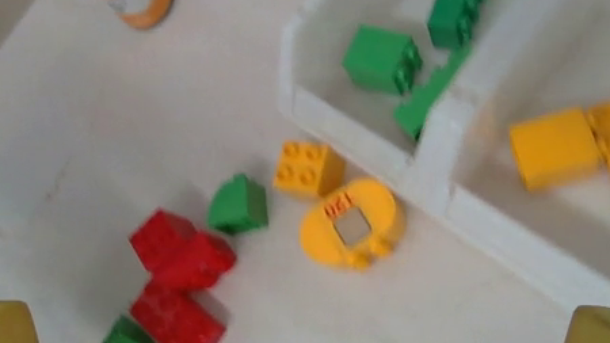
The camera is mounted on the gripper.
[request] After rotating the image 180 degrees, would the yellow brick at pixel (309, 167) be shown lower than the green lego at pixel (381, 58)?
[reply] no
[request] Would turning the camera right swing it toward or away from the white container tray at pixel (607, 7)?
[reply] toward
